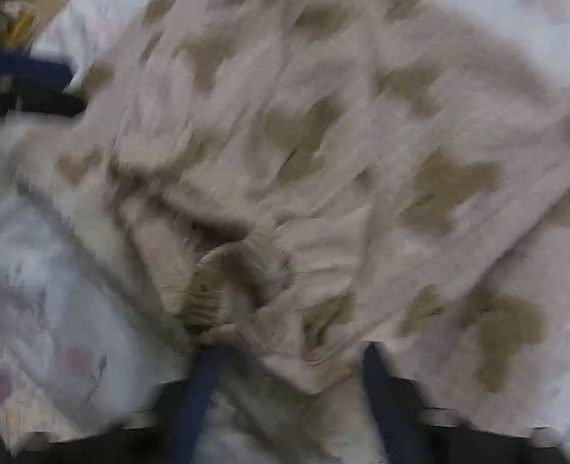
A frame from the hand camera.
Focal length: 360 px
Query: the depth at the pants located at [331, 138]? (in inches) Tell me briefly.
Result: Maybe 6.5 in.
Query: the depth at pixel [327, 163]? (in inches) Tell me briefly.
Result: Maybe 6.3 in.
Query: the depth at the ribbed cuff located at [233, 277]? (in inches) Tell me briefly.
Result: Maybe 5.3 in.
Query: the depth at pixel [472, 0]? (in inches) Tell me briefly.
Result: Maybe 7.1 in.
